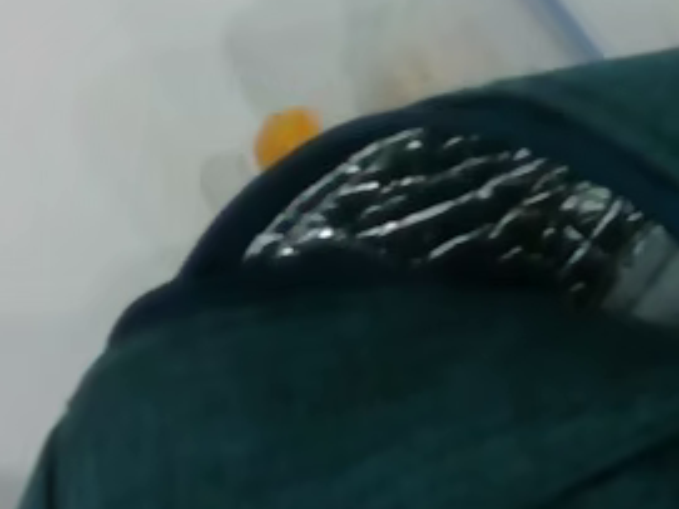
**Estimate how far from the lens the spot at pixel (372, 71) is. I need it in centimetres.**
35.9 centimetres.

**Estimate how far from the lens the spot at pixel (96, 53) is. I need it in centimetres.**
32.7 centimetres.

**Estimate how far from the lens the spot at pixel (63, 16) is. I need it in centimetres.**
33.0 centimetres.

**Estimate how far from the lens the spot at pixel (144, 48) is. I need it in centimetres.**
33.4 centimetres.

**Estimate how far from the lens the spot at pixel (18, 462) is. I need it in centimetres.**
26.3 centimetres.

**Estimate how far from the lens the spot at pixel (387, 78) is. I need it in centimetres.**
36.0 centimetres.

